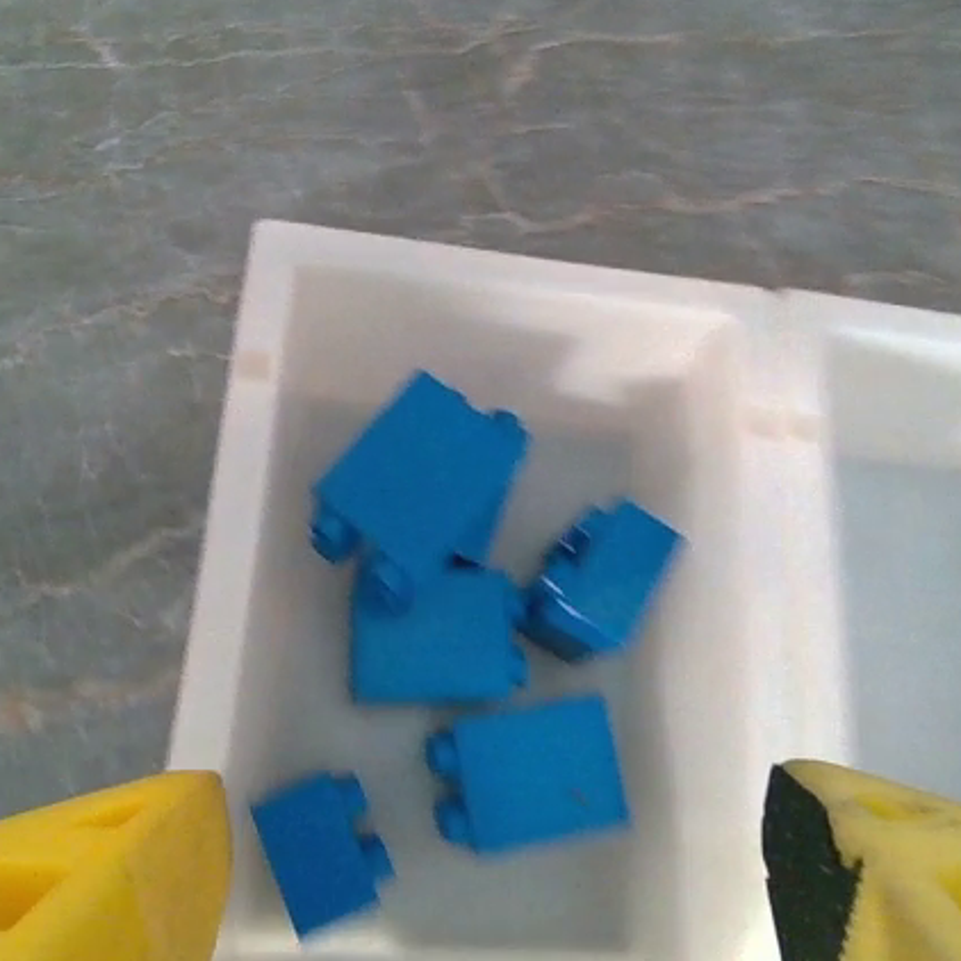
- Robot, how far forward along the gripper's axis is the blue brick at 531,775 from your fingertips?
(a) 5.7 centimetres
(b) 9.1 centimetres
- b
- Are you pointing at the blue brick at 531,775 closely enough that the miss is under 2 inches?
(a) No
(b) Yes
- a
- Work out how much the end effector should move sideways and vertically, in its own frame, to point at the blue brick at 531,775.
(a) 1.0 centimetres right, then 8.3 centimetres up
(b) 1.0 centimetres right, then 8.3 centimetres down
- b
